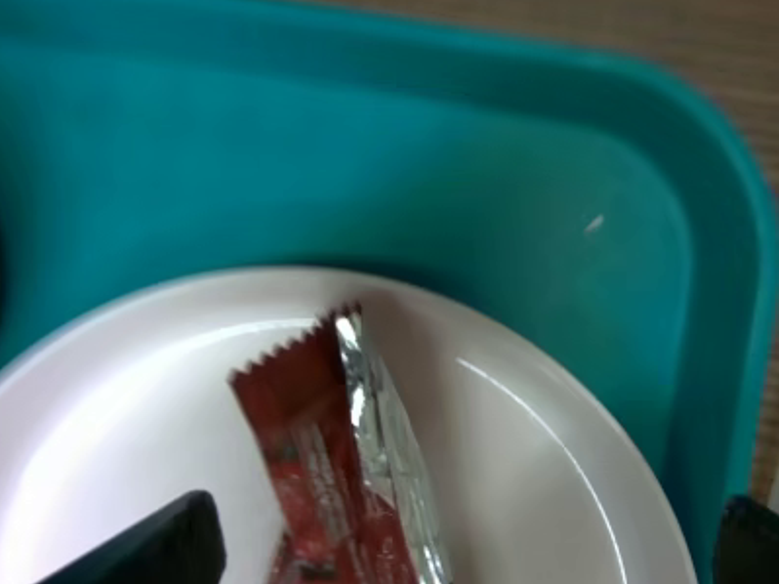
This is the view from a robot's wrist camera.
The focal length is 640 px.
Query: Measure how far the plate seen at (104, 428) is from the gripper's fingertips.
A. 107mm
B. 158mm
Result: A. 107mm
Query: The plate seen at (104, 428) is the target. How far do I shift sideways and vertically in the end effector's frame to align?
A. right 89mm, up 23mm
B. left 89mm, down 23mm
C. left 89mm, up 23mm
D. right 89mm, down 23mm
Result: B. left 89mm, down 23mm
